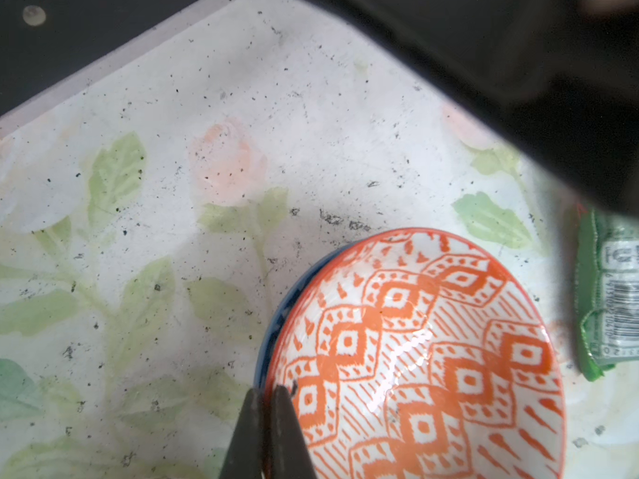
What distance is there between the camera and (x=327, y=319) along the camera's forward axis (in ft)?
0.481

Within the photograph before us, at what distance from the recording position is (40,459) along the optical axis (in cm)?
13.7

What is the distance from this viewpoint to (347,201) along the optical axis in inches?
7.64

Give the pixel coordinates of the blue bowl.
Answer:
[278, 316]

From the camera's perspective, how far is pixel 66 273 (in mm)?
148

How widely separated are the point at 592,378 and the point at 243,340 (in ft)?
0.659

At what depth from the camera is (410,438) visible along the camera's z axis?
0.153m

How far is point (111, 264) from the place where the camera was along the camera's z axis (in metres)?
0.155

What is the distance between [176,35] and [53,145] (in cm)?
9.4

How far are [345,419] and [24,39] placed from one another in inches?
8.08

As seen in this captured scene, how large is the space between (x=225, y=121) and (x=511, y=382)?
0.599ft

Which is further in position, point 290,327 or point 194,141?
point 194,141

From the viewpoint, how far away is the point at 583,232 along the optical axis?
209 millimetres

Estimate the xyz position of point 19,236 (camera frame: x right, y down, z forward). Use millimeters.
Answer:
(-159, -1, 144)

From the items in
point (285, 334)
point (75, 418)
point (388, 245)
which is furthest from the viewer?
point (75, 418)

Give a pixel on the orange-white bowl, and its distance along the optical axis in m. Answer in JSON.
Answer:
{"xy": [424, 375], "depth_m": 0.160}

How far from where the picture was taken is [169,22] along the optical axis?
0.177m

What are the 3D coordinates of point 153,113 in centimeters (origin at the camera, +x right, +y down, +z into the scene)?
(-9.7, -6.9, 16.9)

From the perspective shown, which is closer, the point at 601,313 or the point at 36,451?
the point at 36,451
